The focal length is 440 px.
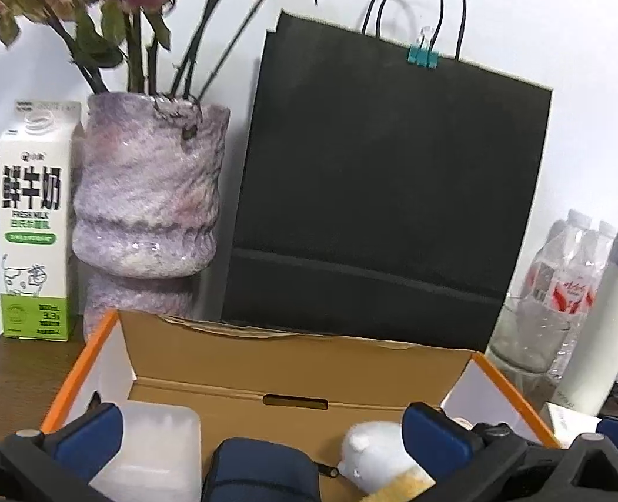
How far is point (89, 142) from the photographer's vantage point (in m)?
0.321

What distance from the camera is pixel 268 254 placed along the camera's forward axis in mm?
358

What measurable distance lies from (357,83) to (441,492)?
0.327 m

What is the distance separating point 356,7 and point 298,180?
0.220m

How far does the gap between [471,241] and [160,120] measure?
0.276 meters

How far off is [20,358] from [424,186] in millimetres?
396

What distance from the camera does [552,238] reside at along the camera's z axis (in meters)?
0.495

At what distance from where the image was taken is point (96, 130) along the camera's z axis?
31.5 cm

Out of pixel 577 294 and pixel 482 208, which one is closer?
pixel 482 208

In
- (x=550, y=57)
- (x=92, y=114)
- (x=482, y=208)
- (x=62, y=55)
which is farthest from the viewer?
(x=550, y=57)

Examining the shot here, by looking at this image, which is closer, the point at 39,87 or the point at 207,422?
the point at 207,422

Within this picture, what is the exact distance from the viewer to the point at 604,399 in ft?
1.316

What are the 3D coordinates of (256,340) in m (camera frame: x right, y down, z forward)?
(-0.043, 0.073, 0.353)

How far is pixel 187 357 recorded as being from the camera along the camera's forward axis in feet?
1.144

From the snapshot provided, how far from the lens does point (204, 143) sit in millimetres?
342

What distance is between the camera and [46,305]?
365mm

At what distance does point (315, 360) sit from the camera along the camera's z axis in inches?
14.43

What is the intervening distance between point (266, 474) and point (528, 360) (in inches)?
12.42

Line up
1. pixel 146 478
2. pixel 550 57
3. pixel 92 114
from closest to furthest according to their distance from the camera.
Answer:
pixel 146 478
pixel 92 114
pixel 550 57

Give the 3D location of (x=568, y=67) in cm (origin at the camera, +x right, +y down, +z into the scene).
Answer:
(32.8, -23.6, 44.7)

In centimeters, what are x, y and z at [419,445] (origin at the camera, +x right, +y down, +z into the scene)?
(3.5, 5.9, 12.2)

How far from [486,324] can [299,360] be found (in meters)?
0.179

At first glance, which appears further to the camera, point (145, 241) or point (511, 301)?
point (511, 301)
